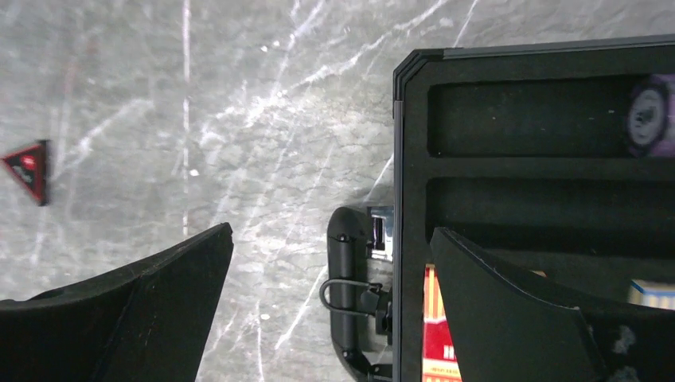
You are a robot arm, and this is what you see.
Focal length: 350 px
- Tell which is farther away: the surface at (275, 348) or the black case at (541, 159). Answer in a sentence. (Use 'none' if it's out of view.)
- Between the surface at (275, 348) and the black case at (541, 159), the one lying at greater depth is the surface at (275, 348).
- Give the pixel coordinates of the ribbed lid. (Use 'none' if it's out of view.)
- none
